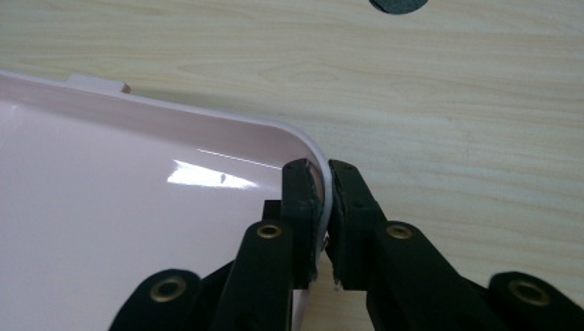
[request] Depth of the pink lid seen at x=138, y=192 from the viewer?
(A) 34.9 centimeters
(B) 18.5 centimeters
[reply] (B)
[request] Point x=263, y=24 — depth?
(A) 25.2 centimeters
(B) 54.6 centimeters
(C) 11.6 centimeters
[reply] (A)
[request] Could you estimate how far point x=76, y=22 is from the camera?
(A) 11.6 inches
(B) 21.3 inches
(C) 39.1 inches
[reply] (A)
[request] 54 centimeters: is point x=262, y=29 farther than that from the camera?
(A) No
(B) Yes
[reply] (A)
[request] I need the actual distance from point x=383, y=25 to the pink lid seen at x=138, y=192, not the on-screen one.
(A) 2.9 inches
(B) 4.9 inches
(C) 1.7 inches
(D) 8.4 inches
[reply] (D)
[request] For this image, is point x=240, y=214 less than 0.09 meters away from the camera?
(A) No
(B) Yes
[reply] (A)
